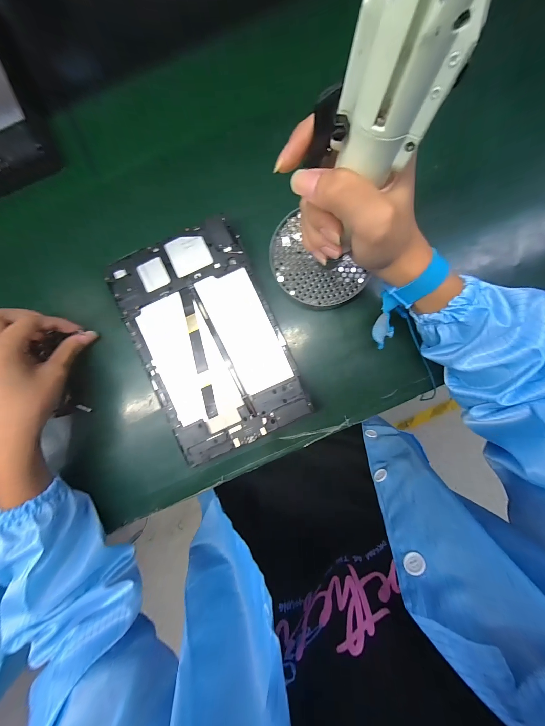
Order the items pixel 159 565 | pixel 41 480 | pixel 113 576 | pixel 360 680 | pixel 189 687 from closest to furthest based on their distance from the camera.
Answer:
1. pixel 189 687
2. pixel 360 680
3. pixel 41 480
4. pixel 113 576
5. pixel 159 565

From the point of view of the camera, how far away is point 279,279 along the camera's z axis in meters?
0.292

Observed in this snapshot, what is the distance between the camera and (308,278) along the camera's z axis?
11.48 inches

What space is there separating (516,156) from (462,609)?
0.594m

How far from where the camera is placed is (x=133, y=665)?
0.754 ft

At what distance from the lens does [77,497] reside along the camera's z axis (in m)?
0.290

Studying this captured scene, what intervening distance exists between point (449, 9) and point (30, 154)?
1.383ft

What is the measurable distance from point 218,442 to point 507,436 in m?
0.276

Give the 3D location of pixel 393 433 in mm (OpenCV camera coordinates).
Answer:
(205, 121, 438)

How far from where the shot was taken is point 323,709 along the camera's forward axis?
20.9cm

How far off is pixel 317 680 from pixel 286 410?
0.754 feet

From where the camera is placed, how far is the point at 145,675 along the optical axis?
225 millimetres

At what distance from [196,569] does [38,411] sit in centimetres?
27.2

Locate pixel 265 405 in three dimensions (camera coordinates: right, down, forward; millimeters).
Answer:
(-8, 46, 274)

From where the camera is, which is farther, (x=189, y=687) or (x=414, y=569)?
(x=414, y=569)

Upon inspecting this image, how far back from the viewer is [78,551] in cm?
26.3

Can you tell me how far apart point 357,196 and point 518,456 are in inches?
9.79

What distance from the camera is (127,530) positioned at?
1.030 meters

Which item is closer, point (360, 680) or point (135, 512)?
point (360, 680)

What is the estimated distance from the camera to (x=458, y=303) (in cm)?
20.8

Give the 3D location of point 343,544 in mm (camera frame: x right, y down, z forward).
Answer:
(123, 317, 449)

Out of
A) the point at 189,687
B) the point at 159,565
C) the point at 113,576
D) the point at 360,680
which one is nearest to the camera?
the point at 189,687
